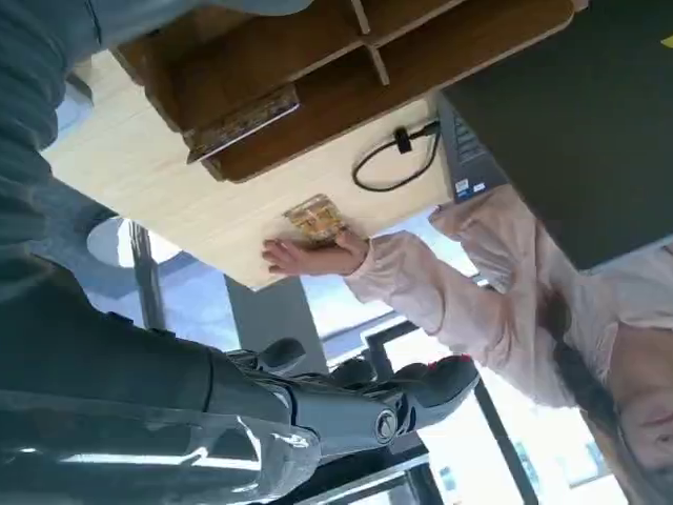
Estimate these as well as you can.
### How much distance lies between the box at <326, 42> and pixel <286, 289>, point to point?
39 in.

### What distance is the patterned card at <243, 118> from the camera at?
8 in.

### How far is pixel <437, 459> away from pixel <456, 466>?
5 in.

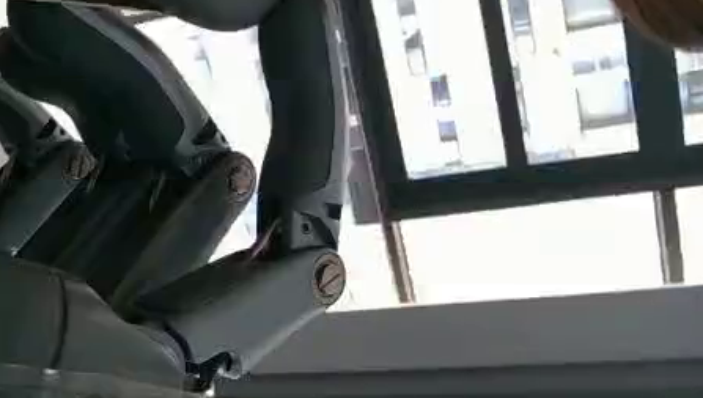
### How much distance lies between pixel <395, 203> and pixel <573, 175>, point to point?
29 in.

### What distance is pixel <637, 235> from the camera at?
114 in.

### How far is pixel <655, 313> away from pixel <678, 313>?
3 in.

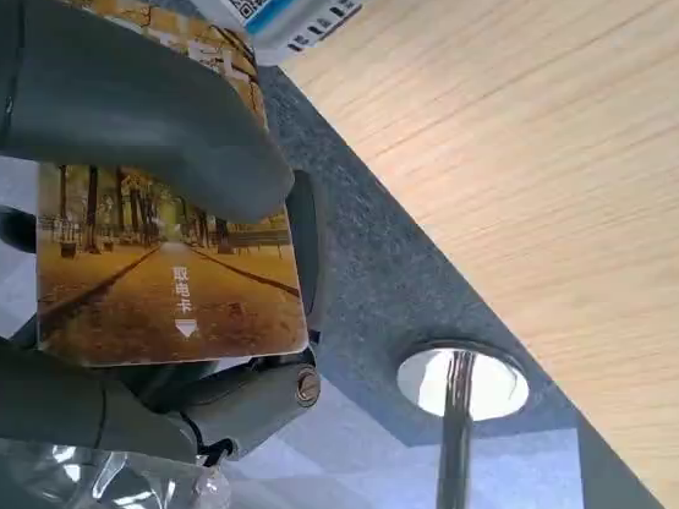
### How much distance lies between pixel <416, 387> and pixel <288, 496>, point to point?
46 in.

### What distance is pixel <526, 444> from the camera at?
64 in.

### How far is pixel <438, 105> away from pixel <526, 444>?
66 in.

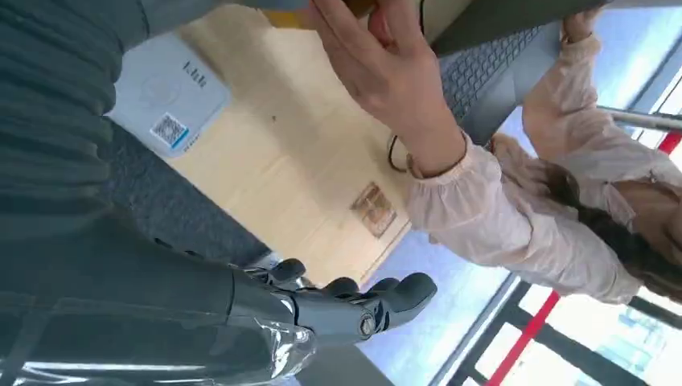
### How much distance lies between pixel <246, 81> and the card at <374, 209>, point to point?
11 in.

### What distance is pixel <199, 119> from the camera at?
12 in.

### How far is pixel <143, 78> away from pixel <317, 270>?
13 in.

